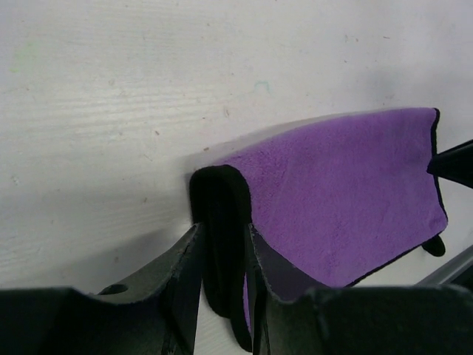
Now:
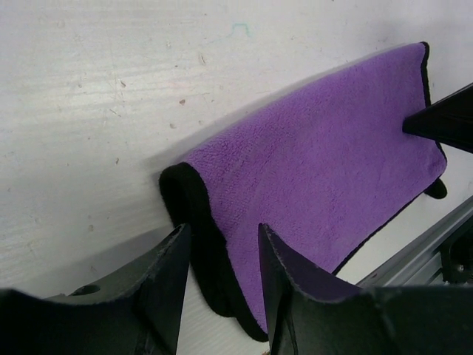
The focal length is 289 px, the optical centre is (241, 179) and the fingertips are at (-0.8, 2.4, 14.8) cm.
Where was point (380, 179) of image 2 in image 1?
[383, 221]
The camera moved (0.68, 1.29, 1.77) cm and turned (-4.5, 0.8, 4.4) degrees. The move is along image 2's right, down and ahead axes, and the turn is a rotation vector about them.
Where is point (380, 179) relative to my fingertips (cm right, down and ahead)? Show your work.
In image 1: (383, 221)
Lens distortion: too large to triangulate
Depth ~ 26.7 cm
Right of the camera = (x - centre x) * depth / focal length = (380 - 241) * 26.7 / 289 = 12.8 cm
Down from the camera = (y - centre y) * depth / focal length = (179 - 179) * 26.7 / 289 = 0.0 cm
Offset = (right, down, depth) - fingertips = (12.8, 0.0, 26.7) - (-0.8, 2.4, 14.8) = (13.6, -2.4, 11.9) cm
If I closed now, would that point be between the fingertips? no
